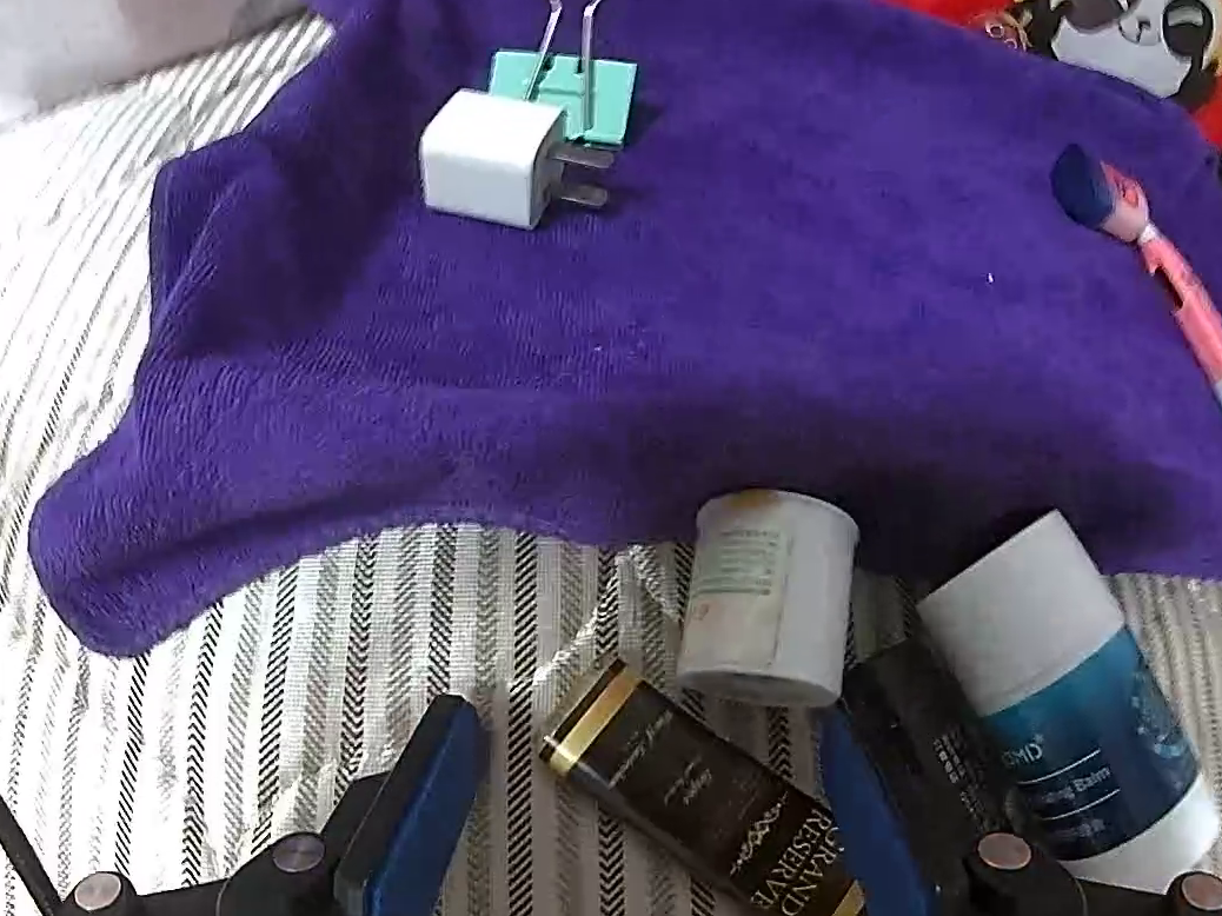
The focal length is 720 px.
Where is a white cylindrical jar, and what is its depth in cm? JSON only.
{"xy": [766, 592], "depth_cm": 11.3}
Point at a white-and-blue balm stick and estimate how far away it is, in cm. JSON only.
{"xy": [1078, 710], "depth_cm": 10.8}
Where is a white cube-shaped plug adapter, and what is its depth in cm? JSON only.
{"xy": [496, 163], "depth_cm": 14.8}
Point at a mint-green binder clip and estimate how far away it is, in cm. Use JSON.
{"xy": [566, 80], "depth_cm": 17.7}
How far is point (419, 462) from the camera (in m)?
0.110
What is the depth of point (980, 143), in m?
0.226
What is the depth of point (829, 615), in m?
0.114
